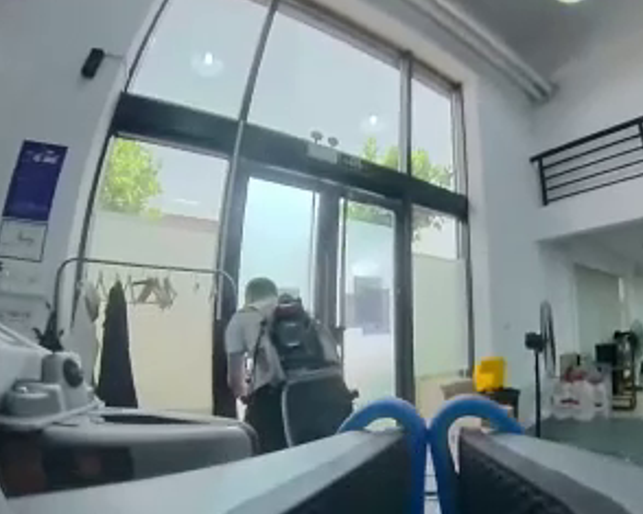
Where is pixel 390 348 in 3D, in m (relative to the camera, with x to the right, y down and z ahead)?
(0.571, 0.805, 2.778)

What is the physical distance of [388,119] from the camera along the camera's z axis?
3.29 meters

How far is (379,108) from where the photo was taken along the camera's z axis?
326.0 centimetres

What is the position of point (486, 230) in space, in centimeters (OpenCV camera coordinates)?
(173.2, -30.0, 320.1)

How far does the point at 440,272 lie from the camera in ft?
10.46

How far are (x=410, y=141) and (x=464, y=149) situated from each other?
865mm

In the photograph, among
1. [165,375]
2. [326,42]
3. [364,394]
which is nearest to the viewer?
[165,375]

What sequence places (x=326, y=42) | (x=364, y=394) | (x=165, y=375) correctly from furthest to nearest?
(x=326, y=42)
(x=364, y=394)
(x=165, y=375)

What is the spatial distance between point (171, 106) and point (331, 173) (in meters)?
1.33

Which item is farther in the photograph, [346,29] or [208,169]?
[346,29]

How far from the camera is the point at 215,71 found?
2637mm

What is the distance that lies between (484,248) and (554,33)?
3777 mm

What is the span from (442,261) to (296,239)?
1.55 m

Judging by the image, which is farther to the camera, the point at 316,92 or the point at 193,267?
the point at 316,92

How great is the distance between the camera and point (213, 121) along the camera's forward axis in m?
2.49

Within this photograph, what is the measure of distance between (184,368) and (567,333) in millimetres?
4452

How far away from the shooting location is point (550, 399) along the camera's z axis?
293.3 centimetres

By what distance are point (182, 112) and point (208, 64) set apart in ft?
1.84

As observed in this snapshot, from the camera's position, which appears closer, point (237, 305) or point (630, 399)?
point (237, 305)

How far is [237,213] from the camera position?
8.134 feet

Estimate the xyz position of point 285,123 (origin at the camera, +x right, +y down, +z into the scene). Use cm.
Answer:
(-33.9, -111.1, 278.9)

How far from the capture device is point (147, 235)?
2271mm

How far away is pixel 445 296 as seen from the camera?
3151 millimetres
